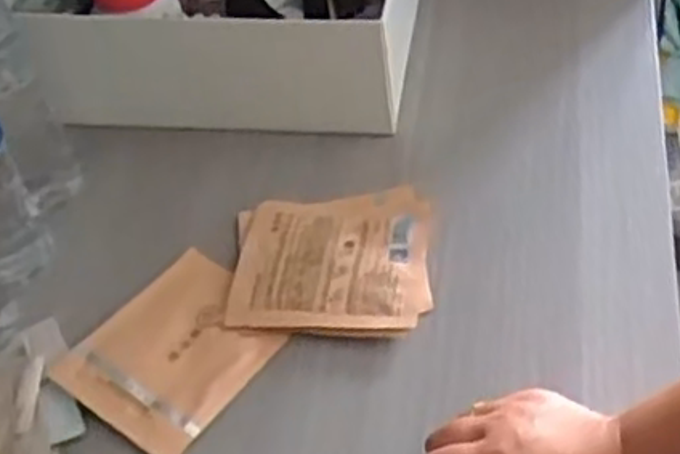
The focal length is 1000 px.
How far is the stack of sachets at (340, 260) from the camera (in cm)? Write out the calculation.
Edge pixels: (226, 299), (433, 299)
True size ~ 14.2 cm
Size in pixels = 433 - 226 = 207 px
Distance = focal length * true size / size in pixels = 1000 * 14.2 / 207 = 68.6 cm
